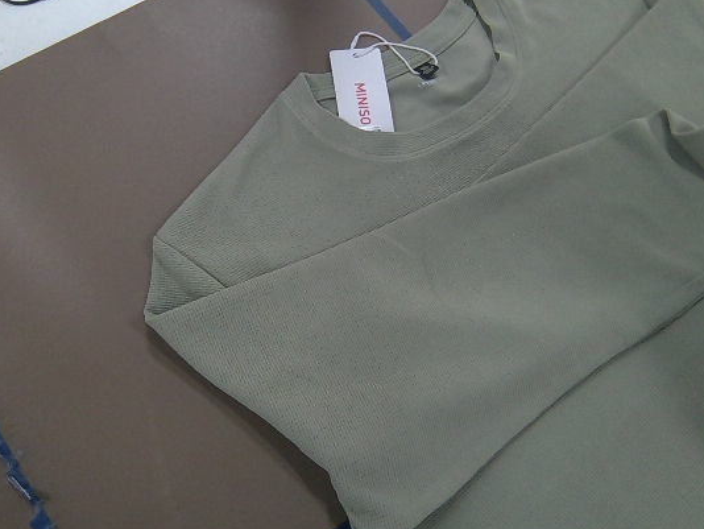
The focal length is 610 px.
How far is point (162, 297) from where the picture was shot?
1.298 ft

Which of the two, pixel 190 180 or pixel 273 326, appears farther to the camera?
pixel 190 180

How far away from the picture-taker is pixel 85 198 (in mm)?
413

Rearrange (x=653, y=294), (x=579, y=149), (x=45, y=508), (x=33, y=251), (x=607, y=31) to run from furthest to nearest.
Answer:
1. (x=607, y=31)
2. (x=579, y=149)
3. (x=653, y=294)
4. (x=33, y=251)
5. (x=45, y=508)

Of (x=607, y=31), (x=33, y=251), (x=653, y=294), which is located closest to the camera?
(x=33, y=251)

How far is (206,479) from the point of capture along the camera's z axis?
360 millimetres

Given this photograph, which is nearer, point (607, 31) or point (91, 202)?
point (91, 202)

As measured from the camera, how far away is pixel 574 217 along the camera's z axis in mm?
449

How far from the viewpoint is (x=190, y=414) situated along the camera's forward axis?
1.220 ft

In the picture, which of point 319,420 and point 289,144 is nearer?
point 319,420

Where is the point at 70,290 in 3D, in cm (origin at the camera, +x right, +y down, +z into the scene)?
(-18.1, 1.7, 38.9)

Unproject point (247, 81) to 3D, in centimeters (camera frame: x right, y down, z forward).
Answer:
(-7.9, -13.9, 46.2)

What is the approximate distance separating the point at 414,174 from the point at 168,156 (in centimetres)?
17.8

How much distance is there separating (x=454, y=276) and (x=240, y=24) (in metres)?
0.259

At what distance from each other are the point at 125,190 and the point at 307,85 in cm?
15.6

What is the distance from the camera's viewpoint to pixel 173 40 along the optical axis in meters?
0.467

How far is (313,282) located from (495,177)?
0.158m

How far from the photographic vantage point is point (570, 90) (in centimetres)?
49.3

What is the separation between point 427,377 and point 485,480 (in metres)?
0.070

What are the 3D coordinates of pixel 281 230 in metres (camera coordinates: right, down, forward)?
(-0.049, -0.024, 0.422)

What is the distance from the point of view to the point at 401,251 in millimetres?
425

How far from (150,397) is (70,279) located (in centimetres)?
9.5

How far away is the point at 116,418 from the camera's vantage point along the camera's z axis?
1.200 ft
